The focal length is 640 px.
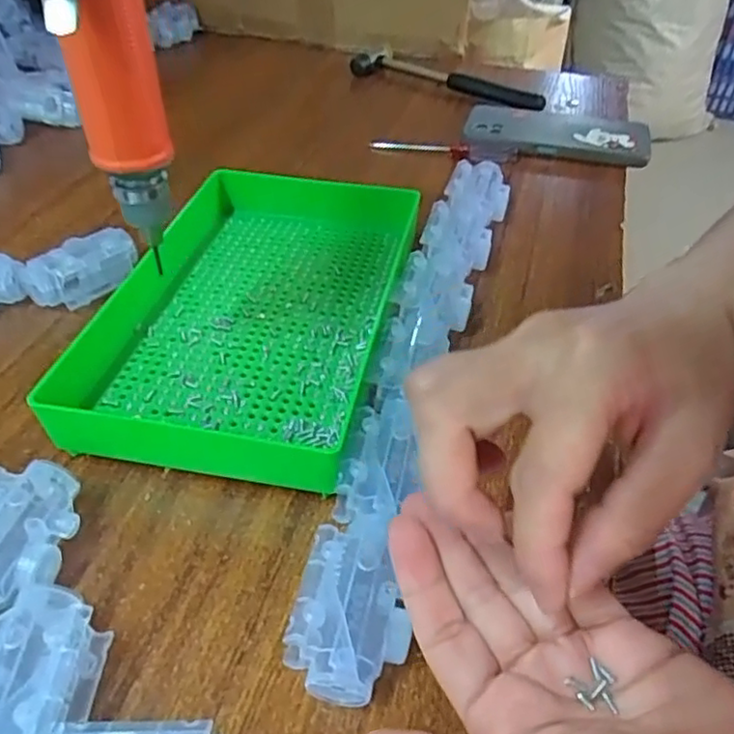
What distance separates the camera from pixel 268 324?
1.248 ft

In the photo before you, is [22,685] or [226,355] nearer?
[22,685]

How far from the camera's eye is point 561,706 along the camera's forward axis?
19.4cm

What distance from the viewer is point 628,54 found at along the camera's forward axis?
73.28 inches

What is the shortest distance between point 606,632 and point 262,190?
369 millimetres

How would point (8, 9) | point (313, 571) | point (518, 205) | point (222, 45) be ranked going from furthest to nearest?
point (222, 45) > point (8, 9) > point (518, 205) > point (313, 571)

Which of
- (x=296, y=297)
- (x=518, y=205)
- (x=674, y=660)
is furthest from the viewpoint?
(x=518, y=205)

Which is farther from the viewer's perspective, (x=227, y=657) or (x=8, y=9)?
(x=8, y=9)

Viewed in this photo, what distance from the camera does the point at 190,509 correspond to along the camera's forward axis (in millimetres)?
299

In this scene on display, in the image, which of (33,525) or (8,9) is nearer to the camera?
(33,525)

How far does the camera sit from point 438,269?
404mm

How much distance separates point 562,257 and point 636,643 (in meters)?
0.314

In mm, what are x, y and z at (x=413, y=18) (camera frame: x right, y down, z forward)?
(57, -414, 820)

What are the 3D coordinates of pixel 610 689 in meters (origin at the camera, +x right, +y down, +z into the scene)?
(0.079, 0.104, 0.198)

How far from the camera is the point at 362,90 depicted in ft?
2.284

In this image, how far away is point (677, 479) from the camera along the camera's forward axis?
0.640 feet

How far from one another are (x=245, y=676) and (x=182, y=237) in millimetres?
293

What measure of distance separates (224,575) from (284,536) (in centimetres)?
3.1

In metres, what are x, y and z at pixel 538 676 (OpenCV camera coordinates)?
(0.057, 0.102, 0.202)

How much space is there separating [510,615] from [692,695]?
0.195ft

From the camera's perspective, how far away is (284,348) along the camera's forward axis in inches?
14.44

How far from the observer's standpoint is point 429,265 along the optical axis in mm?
403

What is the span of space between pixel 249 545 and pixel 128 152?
17.6cm
